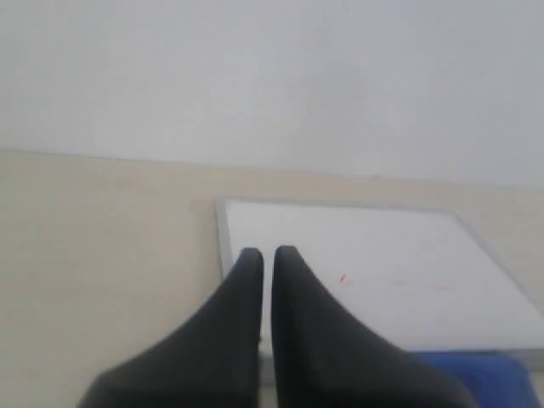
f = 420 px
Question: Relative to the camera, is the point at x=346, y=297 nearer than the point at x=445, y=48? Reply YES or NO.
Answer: YES

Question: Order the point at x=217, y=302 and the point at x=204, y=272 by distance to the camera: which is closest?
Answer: the point at x=217, y=302

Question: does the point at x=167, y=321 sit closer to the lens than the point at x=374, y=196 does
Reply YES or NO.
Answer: YES

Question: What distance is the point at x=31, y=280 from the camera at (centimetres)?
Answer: roughly 42.0 cm

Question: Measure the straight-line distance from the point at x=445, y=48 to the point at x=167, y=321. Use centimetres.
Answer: roughly 56.6 cm

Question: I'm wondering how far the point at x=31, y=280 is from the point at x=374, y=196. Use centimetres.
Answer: roughly 49.9 cm

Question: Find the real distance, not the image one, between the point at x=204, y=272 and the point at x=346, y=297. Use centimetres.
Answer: roughly 16.3 cm

